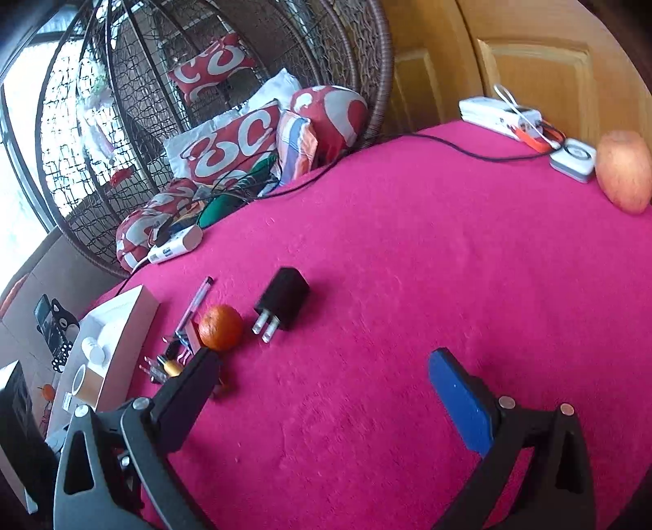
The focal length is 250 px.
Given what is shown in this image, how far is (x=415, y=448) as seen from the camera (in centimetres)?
10.0

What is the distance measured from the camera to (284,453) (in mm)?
123

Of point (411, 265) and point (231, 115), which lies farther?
point (231, 115)

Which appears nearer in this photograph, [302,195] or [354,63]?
[302,195]

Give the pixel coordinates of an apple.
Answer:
(624, 176)

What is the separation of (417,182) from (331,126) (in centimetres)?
18.5

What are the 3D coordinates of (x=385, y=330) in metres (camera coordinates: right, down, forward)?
(0.040, 0.036, 0.158)

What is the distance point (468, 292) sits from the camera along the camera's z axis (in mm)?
148

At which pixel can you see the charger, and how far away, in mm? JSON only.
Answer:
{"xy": [280, 304], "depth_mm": 181}

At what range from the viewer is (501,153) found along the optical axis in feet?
0.773

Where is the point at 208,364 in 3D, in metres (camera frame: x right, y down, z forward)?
(-0.050, 0.039, 0.096)

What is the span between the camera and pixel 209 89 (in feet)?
2.296

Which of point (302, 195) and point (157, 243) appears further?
point (157, 243)

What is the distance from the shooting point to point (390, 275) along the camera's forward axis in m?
0.187

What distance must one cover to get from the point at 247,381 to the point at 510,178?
319mm

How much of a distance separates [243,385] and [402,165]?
0.308 meters

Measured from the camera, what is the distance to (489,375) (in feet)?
0.355

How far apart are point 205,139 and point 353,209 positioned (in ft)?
2.397

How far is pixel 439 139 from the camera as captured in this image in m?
0.303
